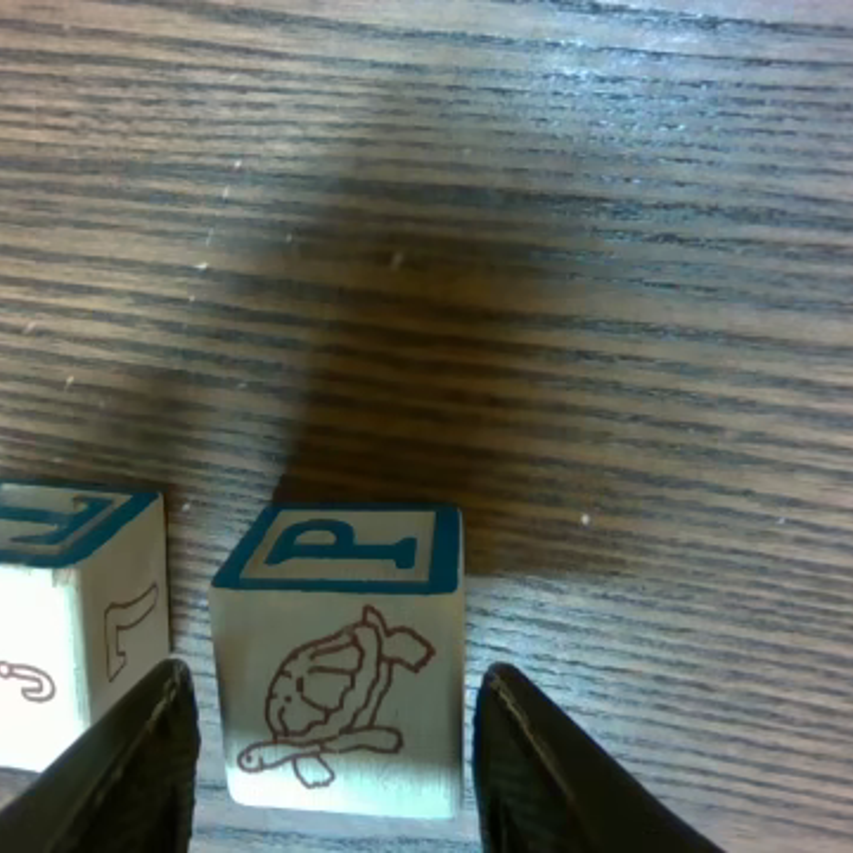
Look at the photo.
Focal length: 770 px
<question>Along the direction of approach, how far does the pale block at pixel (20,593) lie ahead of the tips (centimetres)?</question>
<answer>0.6 cm</answer>
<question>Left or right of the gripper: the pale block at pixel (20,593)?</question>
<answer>left</answer>
